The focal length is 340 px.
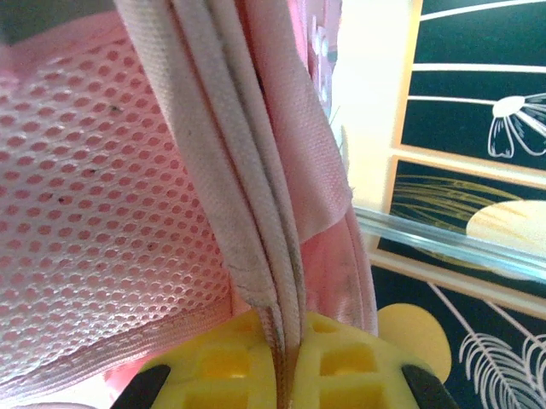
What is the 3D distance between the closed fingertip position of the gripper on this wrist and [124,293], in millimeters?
50

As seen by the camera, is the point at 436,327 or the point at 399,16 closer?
the point at 399,16

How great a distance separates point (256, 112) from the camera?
7.5 centimetres

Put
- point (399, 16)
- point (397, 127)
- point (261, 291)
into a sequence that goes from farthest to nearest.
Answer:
1. point (397, 127)
2. point (399, 16)
3. point (261, 291)

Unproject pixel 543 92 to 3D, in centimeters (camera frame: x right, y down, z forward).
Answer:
(35.4, -14.8, 43.4)

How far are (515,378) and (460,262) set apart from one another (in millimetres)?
241

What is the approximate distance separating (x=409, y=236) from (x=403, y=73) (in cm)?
43.2

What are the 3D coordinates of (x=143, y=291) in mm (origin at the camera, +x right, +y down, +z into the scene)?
(-42, 28, 110)

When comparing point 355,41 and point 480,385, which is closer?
point 355,41

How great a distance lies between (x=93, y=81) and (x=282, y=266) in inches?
2.76

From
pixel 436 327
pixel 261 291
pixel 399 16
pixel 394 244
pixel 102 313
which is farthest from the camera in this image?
pixel 394 244

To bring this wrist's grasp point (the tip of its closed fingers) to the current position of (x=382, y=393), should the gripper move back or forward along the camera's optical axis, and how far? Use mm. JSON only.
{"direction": "back", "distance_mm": 35}

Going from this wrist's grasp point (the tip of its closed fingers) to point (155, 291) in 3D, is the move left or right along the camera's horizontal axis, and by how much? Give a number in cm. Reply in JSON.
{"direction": "left", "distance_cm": 4.0}

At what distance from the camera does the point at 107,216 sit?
0.328 ft

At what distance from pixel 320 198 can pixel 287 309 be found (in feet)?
0.111

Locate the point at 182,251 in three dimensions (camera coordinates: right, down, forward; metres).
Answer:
(-0.030, 0.015, 0.114)

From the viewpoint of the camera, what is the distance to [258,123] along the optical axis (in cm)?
7.6

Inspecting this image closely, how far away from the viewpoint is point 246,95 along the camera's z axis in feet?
0.242

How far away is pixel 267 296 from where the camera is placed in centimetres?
7.6

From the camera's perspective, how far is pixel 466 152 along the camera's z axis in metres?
0.568

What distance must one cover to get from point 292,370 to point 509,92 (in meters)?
0.533

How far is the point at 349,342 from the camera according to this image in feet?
0.239

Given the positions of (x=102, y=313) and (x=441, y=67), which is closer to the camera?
(x=102, y=313)

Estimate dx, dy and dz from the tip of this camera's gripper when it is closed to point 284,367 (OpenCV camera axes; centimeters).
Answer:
(0.2, 0.2, -1.8)

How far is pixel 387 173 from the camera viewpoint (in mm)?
699

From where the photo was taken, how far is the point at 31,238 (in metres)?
0.090

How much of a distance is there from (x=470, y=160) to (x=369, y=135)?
176 mm
